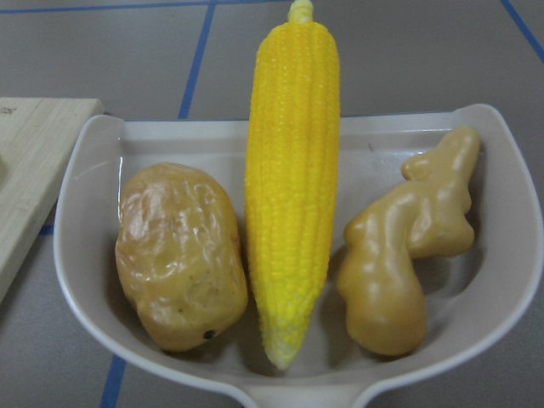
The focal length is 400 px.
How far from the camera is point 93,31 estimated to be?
539 millimetres

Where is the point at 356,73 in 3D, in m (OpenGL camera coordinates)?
(0.093, 0.147, -0.439)

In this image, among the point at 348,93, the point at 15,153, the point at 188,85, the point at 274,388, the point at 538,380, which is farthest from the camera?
the point at 188,85

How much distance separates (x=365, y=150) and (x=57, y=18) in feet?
1.730

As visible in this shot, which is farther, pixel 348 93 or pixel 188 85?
pixel 188 85

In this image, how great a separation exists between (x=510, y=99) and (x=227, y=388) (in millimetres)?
392

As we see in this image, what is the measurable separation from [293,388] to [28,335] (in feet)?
0.689

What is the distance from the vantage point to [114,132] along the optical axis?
0.919 ft

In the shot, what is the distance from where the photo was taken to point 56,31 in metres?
0.544

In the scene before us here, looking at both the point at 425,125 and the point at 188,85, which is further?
the point at 188,85

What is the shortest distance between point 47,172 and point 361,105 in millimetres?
305

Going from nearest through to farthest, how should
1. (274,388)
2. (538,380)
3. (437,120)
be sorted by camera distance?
(274,388)
(538,380)
(437,120)

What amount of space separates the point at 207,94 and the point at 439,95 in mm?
245

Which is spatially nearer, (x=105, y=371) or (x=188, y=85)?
(x=105, y=371)

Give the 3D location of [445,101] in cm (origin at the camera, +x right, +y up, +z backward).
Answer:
(17.6, 10.6, -40.0)

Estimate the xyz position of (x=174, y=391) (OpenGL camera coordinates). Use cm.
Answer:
(-6.1, -11.5, -24.6)

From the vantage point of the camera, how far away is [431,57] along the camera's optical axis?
17.69 inches

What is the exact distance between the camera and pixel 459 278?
0.759 ft

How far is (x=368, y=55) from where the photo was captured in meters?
0.458

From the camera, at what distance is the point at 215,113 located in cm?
41.3

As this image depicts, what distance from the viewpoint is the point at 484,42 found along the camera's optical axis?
18.20 inches

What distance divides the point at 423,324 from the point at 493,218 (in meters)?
0.081

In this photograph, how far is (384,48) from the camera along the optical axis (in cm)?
46.6
